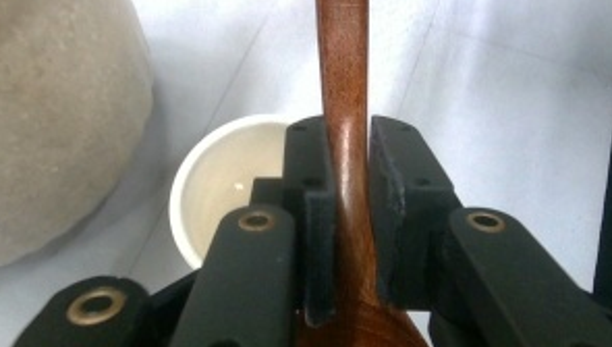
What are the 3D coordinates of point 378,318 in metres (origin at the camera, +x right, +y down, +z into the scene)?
(0.015, 0.030, 0.090)

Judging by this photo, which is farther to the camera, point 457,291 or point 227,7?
point 227,7

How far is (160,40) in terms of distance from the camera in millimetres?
267

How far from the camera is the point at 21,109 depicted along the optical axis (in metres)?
0.141

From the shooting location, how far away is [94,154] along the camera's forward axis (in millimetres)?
182

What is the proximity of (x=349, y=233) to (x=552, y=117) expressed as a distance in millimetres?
189

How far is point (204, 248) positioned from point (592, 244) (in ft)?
0.582

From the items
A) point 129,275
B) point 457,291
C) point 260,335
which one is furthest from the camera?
point 129,275

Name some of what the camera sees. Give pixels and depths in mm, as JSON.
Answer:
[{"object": "small white cup", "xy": [223, 183], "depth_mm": 167}, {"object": "spoon", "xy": [341, 82], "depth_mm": 107}]

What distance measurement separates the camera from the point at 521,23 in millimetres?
264

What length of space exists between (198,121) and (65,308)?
0.187 metres

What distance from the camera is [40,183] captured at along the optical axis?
16.5cm

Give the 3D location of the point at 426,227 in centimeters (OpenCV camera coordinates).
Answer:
(2.3, 1.0, 8.6)

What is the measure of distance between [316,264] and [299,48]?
0.195m

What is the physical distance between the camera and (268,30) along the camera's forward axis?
0.878 ft

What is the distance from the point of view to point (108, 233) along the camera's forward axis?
0.218 m

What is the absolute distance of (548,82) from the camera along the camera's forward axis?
24.6cm

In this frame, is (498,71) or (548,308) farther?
(498,71)
